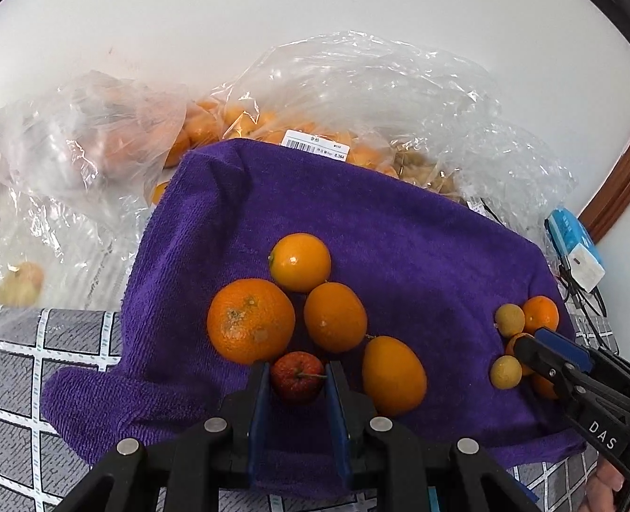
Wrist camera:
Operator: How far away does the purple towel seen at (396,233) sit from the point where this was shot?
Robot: 9.2 inches
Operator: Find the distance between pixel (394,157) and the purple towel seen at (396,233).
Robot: 3.8 inches
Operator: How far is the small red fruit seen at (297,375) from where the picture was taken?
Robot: 4.2 inches
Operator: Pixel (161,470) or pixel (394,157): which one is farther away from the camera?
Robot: Pixel (394,157)
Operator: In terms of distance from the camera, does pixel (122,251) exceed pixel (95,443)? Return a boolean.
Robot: True
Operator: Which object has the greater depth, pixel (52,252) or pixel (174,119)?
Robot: Pixel (174,119)
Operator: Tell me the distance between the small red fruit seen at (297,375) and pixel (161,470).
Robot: 2.5 inches
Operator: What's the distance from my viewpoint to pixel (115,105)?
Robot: 6.6 inches
